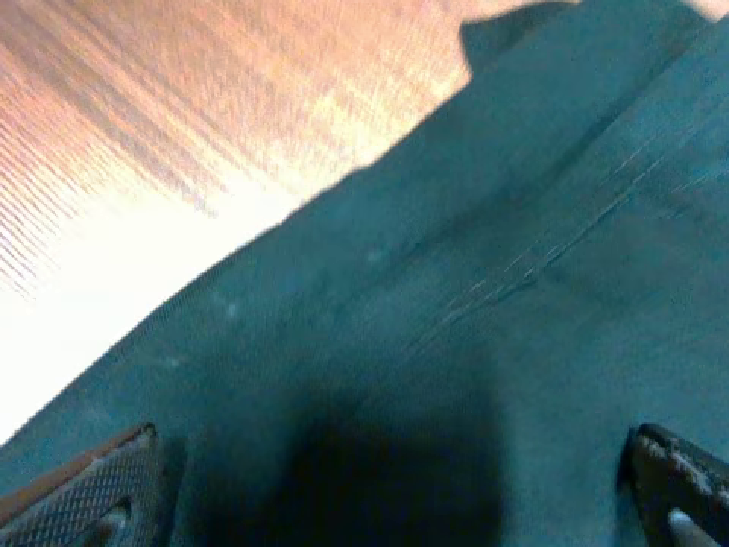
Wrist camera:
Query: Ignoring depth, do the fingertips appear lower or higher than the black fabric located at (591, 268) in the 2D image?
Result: Lower
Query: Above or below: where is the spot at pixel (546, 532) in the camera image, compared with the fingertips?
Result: Below
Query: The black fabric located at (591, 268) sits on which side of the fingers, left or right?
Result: Right
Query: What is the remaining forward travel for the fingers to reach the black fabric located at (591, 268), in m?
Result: 0.063 meters
